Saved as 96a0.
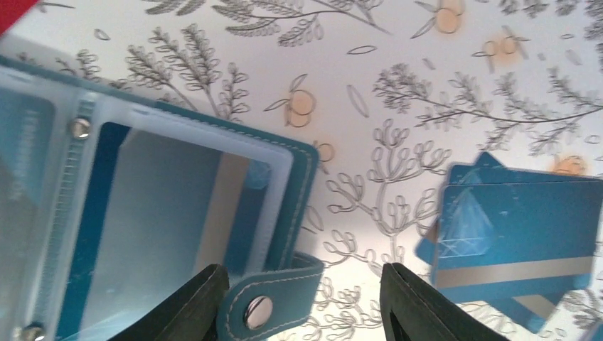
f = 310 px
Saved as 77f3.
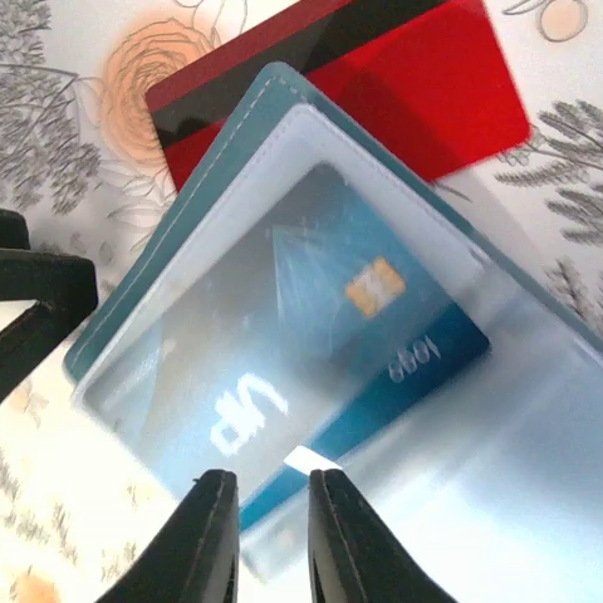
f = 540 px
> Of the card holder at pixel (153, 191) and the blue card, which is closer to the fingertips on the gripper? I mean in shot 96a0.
The card holder.
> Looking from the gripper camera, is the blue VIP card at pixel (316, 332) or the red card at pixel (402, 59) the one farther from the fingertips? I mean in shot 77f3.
The red card.
